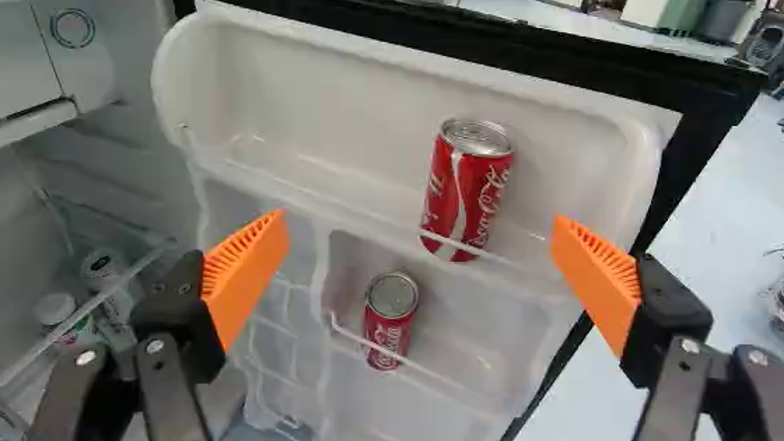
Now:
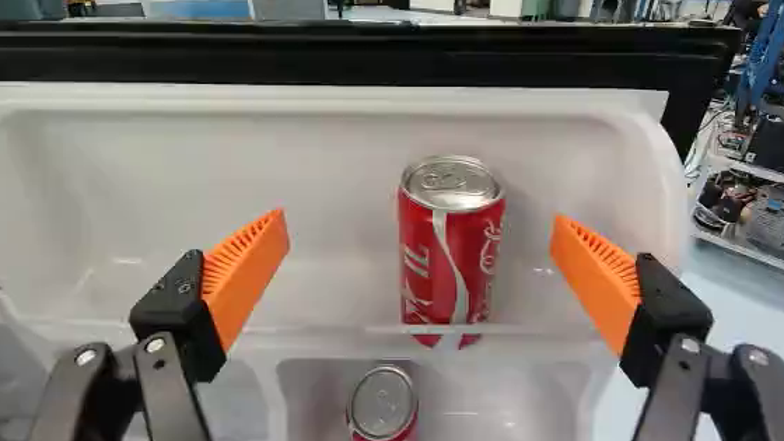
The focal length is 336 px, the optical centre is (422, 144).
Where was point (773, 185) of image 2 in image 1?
out of view
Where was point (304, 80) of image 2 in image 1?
[397, 41]
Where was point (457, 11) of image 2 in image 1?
[584, 9]
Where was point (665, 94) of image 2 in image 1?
[678, 115]
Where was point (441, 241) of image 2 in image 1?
[454, 172]
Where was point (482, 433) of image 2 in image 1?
[462, 360]
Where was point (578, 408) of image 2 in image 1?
[537, 354]
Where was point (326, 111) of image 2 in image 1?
[406, 66]
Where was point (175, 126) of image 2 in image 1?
[310, 54]
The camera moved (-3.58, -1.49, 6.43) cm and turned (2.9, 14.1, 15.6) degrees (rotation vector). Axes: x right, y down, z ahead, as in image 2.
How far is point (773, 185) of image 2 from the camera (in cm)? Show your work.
In image 1: out of view, so can't triangulate
Estimated depth ~ 99.6 cm
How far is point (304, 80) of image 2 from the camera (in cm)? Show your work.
In image 1: (397, 41)
Lens distortion: small
Without the rotation = (397, 41) rotated by (-2.9, -14.1, -15.6) degrees = (286, 76)
Parallax in x = 286 - 304 = -18 px
Pixels from centre = 286 - 422 = -136 px
Depth = (focal length * move right - pixels from centre * move ahead) / parallax = (336 * (-3.58) - (-136) * 6.43) / (-18) = (-1202.88 - (-874.48)) / (-18) = -328.4 / (-18) = 18.2 cm
